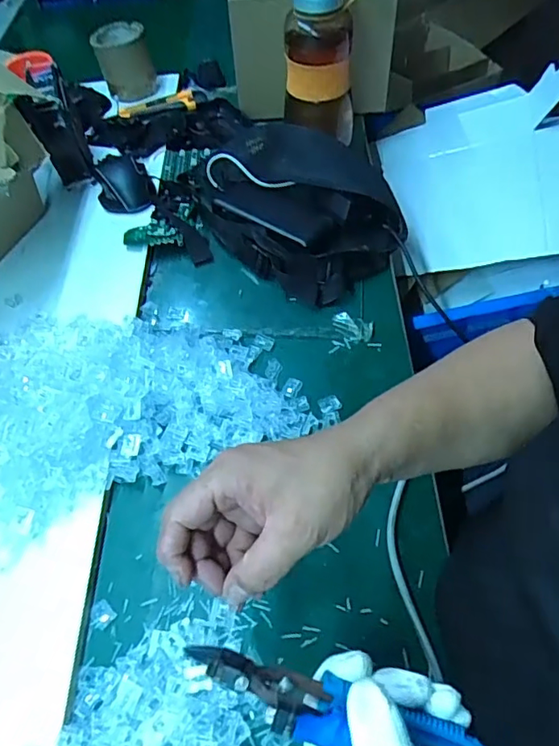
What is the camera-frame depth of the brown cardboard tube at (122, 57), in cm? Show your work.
Edge pixels: (113, 22), (137, 101)
Physical span parallel to the image plane ≈ 13.0 cm
Span in the image = sqrt((137 - 113)^2 + (101 - 22)^2) = 83 px
Focal length ≈ 540 px
Depth = focal length * physical span / span in the image = 540 * 13.0 / 83 = 84.6 cm
